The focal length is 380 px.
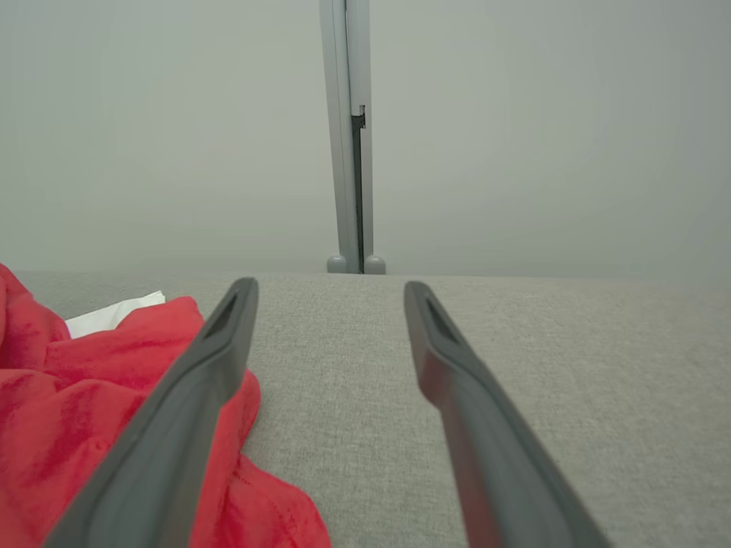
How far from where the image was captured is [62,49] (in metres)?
0.55

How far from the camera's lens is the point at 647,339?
0.29 metres

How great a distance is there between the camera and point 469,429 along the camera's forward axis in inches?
2.65

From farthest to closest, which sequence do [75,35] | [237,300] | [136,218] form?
[136,218], [75,35], [237,300]

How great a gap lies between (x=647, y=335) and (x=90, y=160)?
848mm

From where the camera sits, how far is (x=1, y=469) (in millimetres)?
146

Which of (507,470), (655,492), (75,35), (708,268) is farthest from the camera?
(708,268)

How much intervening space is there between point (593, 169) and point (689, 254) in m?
0.22

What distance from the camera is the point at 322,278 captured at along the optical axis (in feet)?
1.32

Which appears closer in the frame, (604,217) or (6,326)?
(6,326)

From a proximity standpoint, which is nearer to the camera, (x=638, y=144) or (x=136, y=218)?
(x=638, y=144)

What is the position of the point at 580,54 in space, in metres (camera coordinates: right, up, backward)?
(0.283, 0.290, -0.498)

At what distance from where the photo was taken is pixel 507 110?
1.775ft

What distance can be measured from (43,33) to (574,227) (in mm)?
919

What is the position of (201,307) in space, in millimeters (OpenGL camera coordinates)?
(-151, -30, -331)

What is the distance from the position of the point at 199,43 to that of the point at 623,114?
0.62 meters

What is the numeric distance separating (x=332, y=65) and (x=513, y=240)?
40.0cm

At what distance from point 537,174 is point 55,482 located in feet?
2.08

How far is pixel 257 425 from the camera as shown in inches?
8.52

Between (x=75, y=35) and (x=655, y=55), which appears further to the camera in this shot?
(x=75, y=35)

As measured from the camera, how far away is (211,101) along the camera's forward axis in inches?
22.56

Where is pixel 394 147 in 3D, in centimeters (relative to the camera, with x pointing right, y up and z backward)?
(4.4, 19.8, -58.3)

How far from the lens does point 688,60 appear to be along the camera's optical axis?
48.7cm
